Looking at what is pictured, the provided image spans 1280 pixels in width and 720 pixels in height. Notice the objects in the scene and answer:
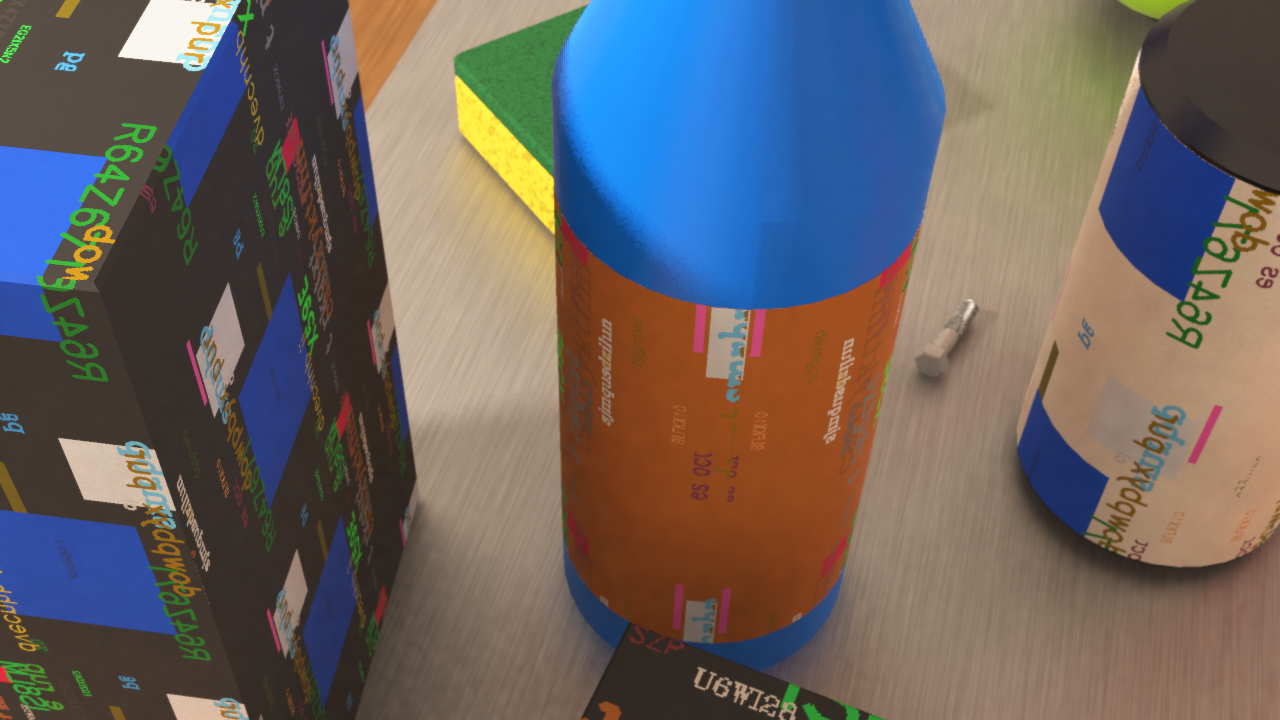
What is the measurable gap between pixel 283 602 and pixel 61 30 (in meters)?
0.10

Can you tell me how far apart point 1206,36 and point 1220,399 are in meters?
0.07

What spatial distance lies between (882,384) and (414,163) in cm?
20.3

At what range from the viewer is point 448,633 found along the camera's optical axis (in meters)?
0.34

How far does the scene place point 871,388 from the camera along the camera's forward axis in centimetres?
28.1

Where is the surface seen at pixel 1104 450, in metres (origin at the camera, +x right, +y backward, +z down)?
(0.103, -0.336, 0.020)

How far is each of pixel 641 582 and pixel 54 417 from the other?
14.6 cm

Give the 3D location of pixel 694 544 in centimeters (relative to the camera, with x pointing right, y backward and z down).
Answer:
(1.1, -29.7, 3.6)

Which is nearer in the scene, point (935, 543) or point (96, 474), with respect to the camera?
point (96, 474)

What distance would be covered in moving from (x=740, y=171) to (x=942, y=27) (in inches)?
11.45

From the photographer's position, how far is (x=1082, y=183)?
1.465ft

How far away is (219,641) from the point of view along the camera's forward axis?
232 mm

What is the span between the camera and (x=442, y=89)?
468 mm

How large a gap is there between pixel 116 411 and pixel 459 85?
0.26 m

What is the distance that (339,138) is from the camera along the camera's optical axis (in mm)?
263

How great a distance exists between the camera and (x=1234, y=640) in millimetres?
345

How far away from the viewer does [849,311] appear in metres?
0.25

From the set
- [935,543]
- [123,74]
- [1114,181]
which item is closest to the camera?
[123,74]

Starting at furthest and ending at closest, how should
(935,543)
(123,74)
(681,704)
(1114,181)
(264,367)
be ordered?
(935,543) → (1114,181) → (681,704) → (264,367) → (123,74)

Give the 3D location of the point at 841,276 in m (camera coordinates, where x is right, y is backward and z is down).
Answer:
(0.033, -0.246, -0.014)

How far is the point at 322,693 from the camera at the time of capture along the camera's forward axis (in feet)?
0.97

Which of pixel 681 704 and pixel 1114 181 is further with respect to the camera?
pixel 1114 181
